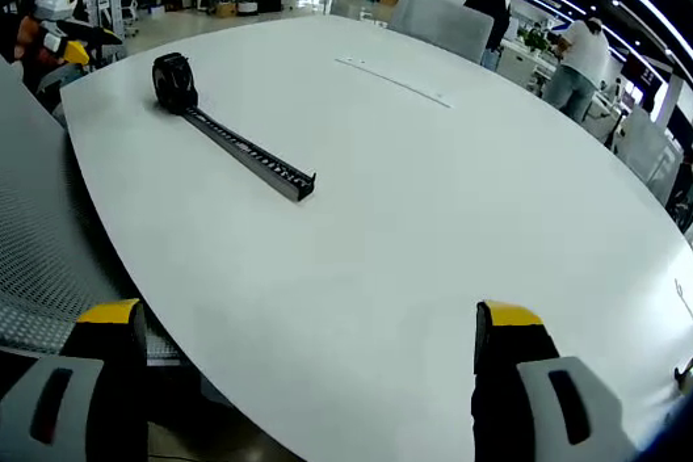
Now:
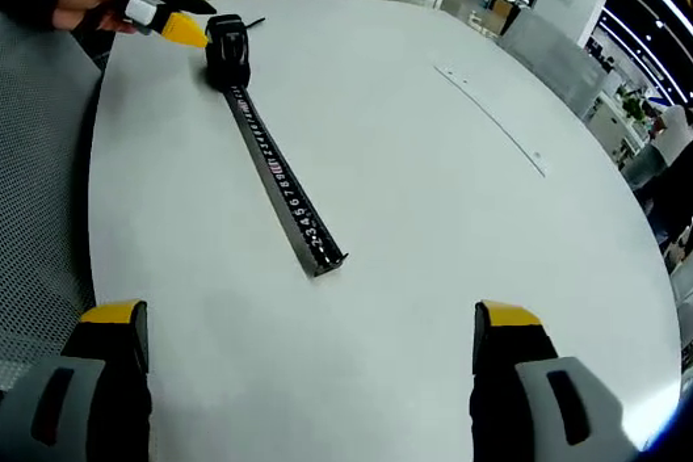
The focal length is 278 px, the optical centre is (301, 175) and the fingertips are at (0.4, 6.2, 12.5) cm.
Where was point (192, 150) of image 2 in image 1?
[174, 155]
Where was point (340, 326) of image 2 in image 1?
[330, 226]
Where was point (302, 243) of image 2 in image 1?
[281, 182]
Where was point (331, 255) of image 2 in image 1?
[304, 181]
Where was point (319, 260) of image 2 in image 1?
[298, 187]
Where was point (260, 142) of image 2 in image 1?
[224, 136]
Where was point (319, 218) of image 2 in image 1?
[286, 163]
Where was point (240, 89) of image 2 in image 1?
[193, 109]
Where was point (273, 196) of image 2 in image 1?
[248, 163]
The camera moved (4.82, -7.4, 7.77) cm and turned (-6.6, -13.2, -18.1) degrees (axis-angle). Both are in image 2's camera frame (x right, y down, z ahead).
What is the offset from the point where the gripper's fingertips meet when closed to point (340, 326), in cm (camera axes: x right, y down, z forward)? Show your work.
Match in image 1: (330, 226)
Lens distortion: too large to triangulate
Depth ~ 18.5 cm
Right of the camera ~ 2.9 cm
Down from the camera ~ 11.3 cm
From the fingertips = (right, down, depth) - fingertips = (2.9, 11.3, 18.5) - (0.4, 6.2, 12.5) = (2.5, 5.1, 6.0) cm
If I closed now, would that point be between the fingertips? no
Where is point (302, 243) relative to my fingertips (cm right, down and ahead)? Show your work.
Match in image 1: (281, 182)
Lens distortion: small
Without the rotation = (281, 182) rotated by (6.6, 13.2, 18.1) degrees = (348, 154)
Shift in y = 154 - 243 = -89 px
Pixels from centre = 154 - 175 = -21 px
Depth = (focal length * move down - pixels from centre * move ahead) / shift = (278 * (-7.4) - (-21) * 7.77) / (-89) = (-2057.2 - (-163.17)) / (-89) = -1894.03 / (-89) = 21.3 cm
Right of the camera = (x - centre x) * depth / focal length = (302 - 301) * 21.3 / 278 = 0.1 cm
Down from the camera = (y - centre y) * depth / focal length = (243 - 175) * 21.3 / 278 = 5.2 cm
From the fingertips = (right, down, depth) - fingertips = (0.1, 5.2, 21.3) - (0.4, 6.2, 12.5) = (-0.3, -1.0, 8.8) cm
If I closed now, would that point be between the fingertips? no
